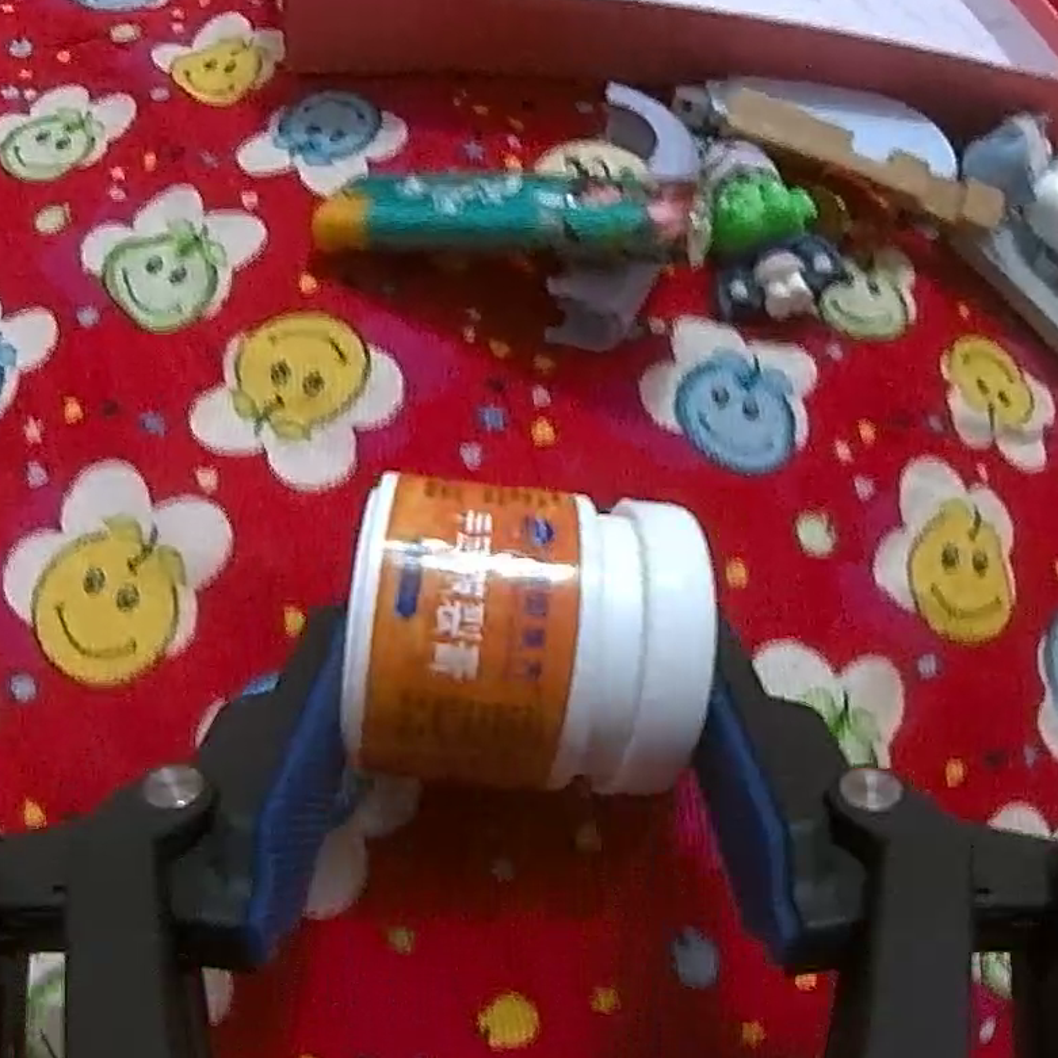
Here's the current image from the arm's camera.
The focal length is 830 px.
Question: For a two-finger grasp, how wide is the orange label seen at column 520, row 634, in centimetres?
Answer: 2 cm.

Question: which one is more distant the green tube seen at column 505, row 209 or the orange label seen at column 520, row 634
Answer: The green tube.

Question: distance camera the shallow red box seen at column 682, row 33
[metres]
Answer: 0.20 m.

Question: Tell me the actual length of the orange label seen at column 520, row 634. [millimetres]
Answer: 36 mm.

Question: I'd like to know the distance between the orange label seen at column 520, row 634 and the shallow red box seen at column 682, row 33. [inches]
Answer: 7 in.

